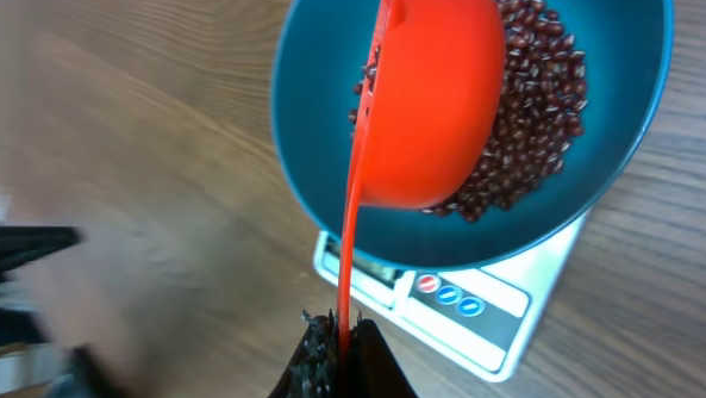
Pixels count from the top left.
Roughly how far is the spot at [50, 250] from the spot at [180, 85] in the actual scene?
The distance from the spot at [50, 250] to the spot at [180, 85] is 10.7 inches.
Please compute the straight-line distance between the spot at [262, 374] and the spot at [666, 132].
The spot at [262, 374] and the spot at [666, 132] are 13.5 inches apart.
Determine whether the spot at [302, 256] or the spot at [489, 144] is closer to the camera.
Looking at the spot at [302, 256] and the spot at [489, 144], the camera sits closer to the spot at [489, 144].
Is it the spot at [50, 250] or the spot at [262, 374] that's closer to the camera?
Of the spot at [262, 374] and the spot at [50, 250], the one nearer the lens is the spot at [50, 250].
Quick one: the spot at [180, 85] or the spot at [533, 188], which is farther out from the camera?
Depth comparison of the spot at [533, 188] and the spot at [180, 85]: the farther is the spot at [180, 85].
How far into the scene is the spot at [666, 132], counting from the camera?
The spot at [666, 132] has a depth from the camera of 7.7 inches.
